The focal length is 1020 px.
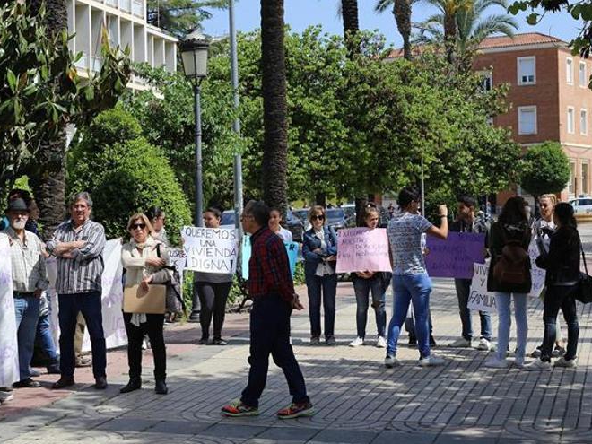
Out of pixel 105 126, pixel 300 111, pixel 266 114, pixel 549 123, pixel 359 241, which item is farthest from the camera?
pixel 549 123

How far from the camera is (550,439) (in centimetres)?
761

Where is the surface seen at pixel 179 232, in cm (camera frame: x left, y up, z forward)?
(179, -17, 1571)

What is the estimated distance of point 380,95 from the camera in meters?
32.3

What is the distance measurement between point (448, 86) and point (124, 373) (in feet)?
130

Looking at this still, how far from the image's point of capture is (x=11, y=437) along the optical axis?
7904 mm

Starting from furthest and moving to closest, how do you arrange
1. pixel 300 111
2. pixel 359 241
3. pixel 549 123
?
pixel 549 123 > pixel 300 111 > pixel 359 241

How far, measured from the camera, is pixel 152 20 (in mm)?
73095

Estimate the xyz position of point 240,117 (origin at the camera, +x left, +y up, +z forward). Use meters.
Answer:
(1.55, 2.95, 28.70)

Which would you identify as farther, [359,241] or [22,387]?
[359,241]

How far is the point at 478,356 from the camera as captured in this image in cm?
1175

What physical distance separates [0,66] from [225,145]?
15479 millimetres

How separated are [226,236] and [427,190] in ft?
109

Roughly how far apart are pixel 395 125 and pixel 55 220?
2136cm

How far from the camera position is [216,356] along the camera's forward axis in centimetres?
1207

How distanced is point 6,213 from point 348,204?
54.5 metres

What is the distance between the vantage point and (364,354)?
12.0m

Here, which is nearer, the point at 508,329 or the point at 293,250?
the point at 508,329

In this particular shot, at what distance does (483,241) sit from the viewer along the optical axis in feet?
40.6

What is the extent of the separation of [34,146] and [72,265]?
1699mm

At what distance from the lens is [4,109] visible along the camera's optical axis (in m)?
9.18

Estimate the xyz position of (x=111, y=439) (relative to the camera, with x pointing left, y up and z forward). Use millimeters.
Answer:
(1414, -1673, 7795)

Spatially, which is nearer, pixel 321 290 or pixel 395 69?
pixel 321 290
